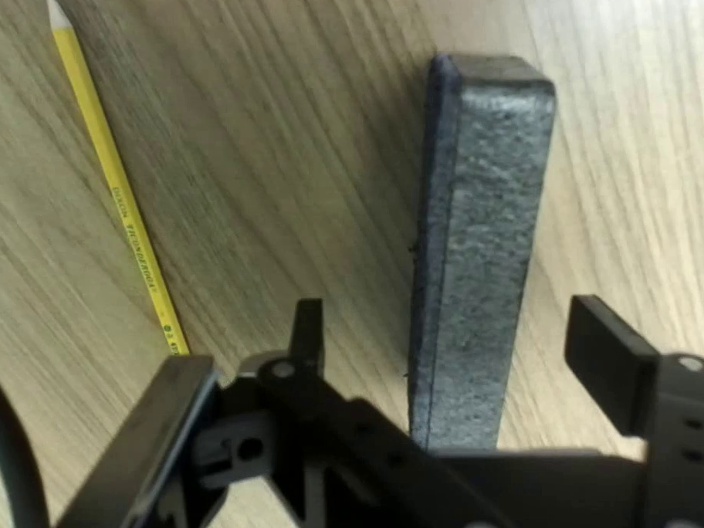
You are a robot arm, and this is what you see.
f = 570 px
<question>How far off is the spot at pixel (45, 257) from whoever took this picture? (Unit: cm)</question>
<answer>23.8 centimetres</answer>
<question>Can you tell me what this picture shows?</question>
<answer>A robot gripper's black jaws are around a dark grey rectangular block on a wood-grain surface, with a yellow pencil lying off to the left.</answer>
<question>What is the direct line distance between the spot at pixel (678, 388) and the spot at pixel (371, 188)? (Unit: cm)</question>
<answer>12.5 centimetres</answer>
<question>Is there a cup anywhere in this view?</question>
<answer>No</answer>
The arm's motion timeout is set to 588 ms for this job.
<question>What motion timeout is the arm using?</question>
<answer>588 ms</answer>
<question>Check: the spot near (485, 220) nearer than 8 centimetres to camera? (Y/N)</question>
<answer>N</answer>
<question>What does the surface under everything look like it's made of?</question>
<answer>Wood, or a wood-look laminate</answer>
